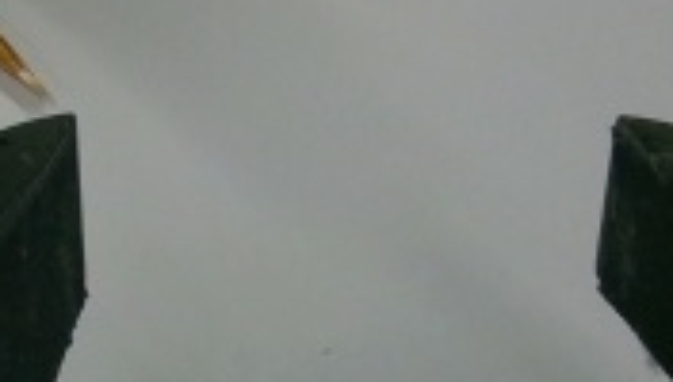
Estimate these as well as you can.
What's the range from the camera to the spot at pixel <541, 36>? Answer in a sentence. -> The camera depth at the spot at pixel <541, 36> is 24.1 cm.
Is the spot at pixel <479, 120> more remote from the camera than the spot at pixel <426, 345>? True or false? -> true
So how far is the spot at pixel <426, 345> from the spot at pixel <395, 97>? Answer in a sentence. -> From the spot at pixel <426, 345> to the spot at pixel <395, 97> it is 7.2 cm.
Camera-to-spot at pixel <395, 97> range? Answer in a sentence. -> From the lens, the spot at pixel <395, 97> is about 22.2 cm away.
